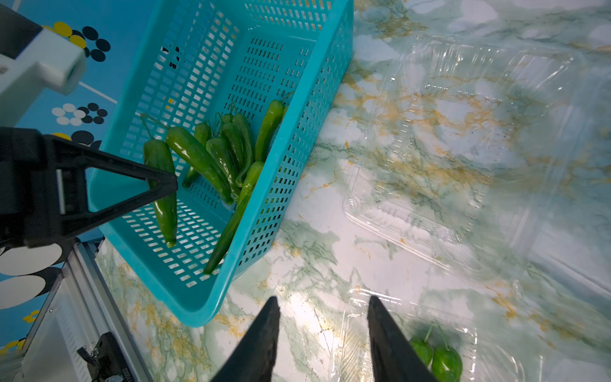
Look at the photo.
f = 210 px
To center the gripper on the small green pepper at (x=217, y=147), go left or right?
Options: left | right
left

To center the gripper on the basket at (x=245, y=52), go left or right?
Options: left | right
left

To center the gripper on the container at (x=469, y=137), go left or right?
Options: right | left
right

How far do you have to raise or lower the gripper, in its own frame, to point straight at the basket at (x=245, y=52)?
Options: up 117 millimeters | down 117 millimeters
up 117 millimeters

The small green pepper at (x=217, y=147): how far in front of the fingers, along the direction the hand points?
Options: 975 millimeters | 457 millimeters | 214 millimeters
214 millimeters

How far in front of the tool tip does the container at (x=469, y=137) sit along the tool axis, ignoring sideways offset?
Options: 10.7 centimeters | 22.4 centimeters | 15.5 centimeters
15.5 centimeters

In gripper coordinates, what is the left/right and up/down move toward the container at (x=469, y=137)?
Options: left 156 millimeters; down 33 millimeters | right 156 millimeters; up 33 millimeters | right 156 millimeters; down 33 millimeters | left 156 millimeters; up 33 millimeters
right 156 millimeters; up 33 millimeters

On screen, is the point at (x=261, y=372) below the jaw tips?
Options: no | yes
yes

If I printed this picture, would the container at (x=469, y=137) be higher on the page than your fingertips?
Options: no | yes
yes

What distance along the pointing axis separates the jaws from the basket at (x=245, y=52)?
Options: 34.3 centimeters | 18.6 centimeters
34.3 centimeters

